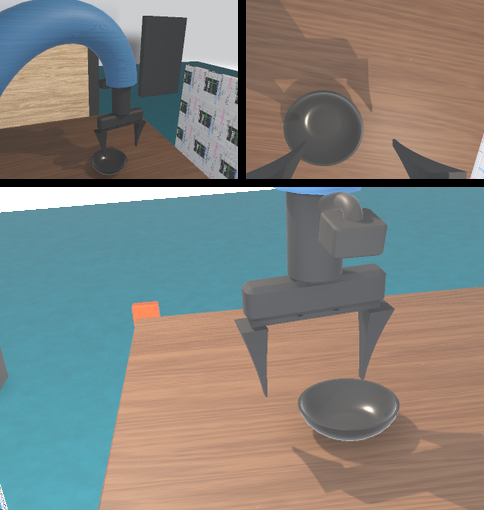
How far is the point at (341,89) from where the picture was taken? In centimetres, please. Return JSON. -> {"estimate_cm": 20.5}
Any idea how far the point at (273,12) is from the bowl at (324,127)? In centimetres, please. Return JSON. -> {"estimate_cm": 16.1}
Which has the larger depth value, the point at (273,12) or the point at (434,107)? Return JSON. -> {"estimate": "point at (434,107)"}
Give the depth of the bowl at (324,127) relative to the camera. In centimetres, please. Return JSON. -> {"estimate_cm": 20.5}
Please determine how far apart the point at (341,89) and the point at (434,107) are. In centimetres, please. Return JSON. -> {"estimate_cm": 13.8}
